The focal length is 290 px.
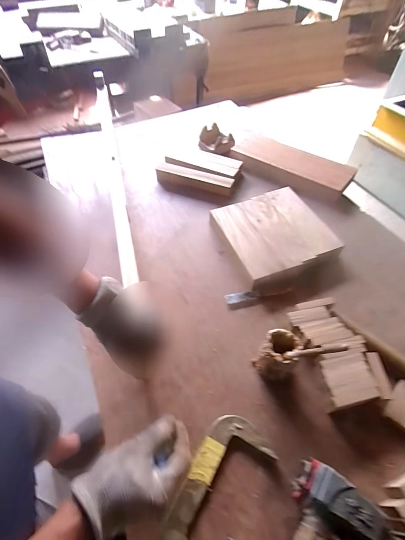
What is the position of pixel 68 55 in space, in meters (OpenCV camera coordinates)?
(-0.787, -1.251, 1.645)

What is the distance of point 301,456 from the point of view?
0.47 meters

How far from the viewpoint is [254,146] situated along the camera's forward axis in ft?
3.08

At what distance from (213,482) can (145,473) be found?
0.17 metres

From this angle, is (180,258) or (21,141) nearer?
(180,258)

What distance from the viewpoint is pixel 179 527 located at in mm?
401

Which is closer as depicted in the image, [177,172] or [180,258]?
[180,258]

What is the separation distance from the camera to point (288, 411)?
1.697 feet

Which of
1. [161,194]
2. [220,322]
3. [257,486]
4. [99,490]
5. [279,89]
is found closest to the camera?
[99,490]

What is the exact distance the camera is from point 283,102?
2296 millimetres

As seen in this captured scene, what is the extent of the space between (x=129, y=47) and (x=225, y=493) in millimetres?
2237

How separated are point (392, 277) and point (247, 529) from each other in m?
0.58

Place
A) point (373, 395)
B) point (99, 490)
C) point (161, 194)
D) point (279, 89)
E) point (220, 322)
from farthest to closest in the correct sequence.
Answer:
point (279, 89), point (161, 194), point (220, 322), point (373, 395), point (99, 490)

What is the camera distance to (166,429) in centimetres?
36.8

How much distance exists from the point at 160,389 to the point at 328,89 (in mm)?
2449

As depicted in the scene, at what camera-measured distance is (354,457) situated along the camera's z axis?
1.544 ft

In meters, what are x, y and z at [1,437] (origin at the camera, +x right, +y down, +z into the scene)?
(-0.355, 0.296, 0.484)

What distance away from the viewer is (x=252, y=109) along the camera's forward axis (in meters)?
2.29

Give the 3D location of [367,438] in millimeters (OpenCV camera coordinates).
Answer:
(272, 280, 483)

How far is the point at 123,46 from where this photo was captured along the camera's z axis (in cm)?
176.9

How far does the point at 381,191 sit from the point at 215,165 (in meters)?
1.44

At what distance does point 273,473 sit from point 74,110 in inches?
106.06

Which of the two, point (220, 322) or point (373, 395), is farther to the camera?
point (220, 322)
